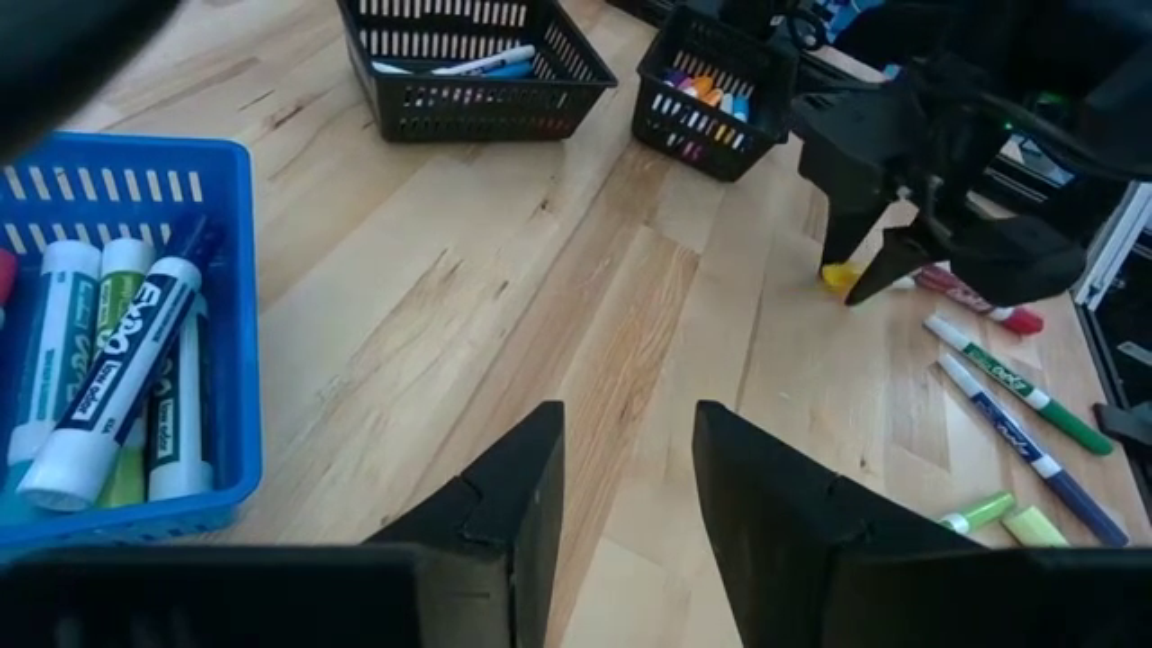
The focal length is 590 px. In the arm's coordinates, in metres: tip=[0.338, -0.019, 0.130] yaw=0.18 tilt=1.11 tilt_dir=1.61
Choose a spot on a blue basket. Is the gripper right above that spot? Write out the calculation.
Blue basket: at (101, 188)
Spot straight below the gripper: (502, 633)
Gap right in the picture ≈ -0.180 m
Gap up in the picture ≈ 0.132 m
Picture right, in the arm's axes = (cos(yaw), sin(yaw)) = (cos(0.18), sin(0.18)) = (0.984, 0.179)
Picture up, in the arm's axes = (-sin(yaw), cos(yaw)) = (-0.179, 0.984)
Move = gap right × picture right + gap up × picture up = -0.180 × (0.984, 0.179) + 0.132 × (-0.179, 0.984) = (-0.201, 0.098) m
Target = tip + move = (0.338, -0.019) + (-0.201, 0.098) = (0.137, 0.079) m
Distance to move = √((-0.201)² + 0.098²) = 0.224 m
Lined up (within 0.02 m)? 0.224 ≥ 0.02, so no
